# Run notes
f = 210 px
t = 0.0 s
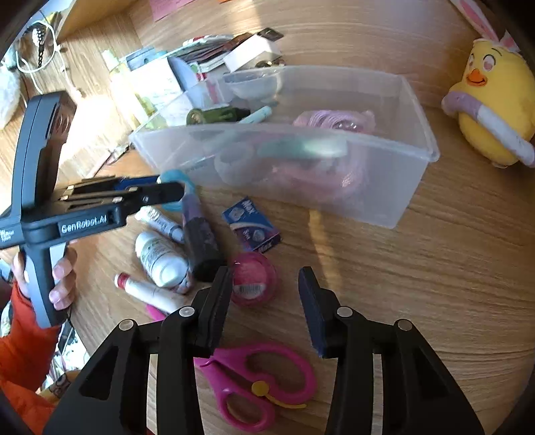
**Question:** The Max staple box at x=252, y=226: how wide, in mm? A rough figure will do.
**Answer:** 26mm.

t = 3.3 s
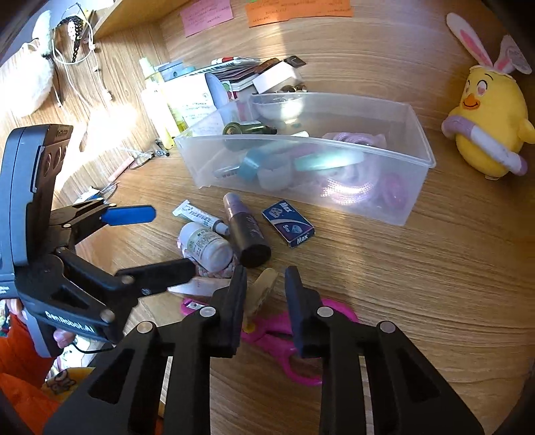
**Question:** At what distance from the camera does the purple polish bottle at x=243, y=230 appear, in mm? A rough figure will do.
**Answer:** 163mm.

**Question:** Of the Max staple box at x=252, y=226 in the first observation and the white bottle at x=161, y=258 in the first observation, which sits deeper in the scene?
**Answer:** The Max staple box.

